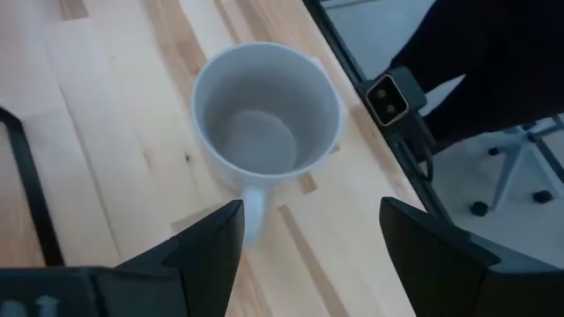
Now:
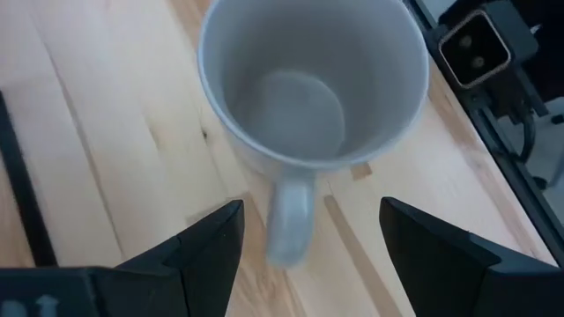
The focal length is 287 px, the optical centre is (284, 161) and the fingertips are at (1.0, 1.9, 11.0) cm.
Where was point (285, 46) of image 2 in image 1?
[251, 94]
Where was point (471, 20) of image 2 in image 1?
[383, 79]
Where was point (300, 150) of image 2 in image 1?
[261, 166]
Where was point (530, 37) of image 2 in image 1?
[420, 93]
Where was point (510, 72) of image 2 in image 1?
[410, 117]
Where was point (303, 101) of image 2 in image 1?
[263, 132]
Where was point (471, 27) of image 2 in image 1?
[384, 84]
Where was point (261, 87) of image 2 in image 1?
[233, 122]
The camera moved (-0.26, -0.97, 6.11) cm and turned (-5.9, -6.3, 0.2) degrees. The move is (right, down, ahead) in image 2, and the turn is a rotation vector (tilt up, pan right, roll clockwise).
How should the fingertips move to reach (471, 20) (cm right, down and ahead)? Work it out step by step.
Match in image 1: (383, 79)
Lens distortion: small
With the camera's turn undone = (383, 79) rotated by (5.9, 6.3, -0.2) degrees = (424, 41)
Shift in x = 424 - 471 = -47 px
Pixels from centre = 424 - 284 = 140 px
Depth = (focal length · move right - pixels from centre · move ahead) / shift = (287 · (-0.26) - 140 · 6.11) / (-47) = (-74.62 - 855.4) / (-47) = -930.02 / (-47) = 19.8 cm
Right of the camera ≈ 13.1 cm
Down from the camera ≈ -9.9 cm
Offset = (right, down, depth) - fingertips = (13.1, -9.9, 19.8) - (1.0, 1.9, 11.0) = (12.1, -11.8, 8.8) cm
If I closed now, would that point be between the fingertips? no
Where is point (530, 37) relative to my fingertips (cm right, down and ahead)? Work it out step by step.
Match in image 1: (420, 93)
Lens distortion: small
With the camera's turn undone = (420, 93) rotated by (5.9, 6.3, -0.2) degrees = (466, 55)
Shift in x = 466 - 530 = -64 px
Pixels from centre = 466 - 284 = 182 px
Depth = (focal length · move right - pixels from centre · move ahead) / shift = (287 · (-0.26) - 182 · 6.11) / (-64) = (-74.62 - 1112.02) / (-64) = -1186.64 / (-64) = 18.5 cm
Right of the camera ≈ 16.1 cm
Down from the camera ≈ -8.1 cm
Offset = (right, down, depth) - fingertips = (16.1, -8.1, 18.5) - (1.0, 1.9, 11.0) = (15.1, -10.0, 7.5) cm
If I closed now, would that point be between the fingertips? no
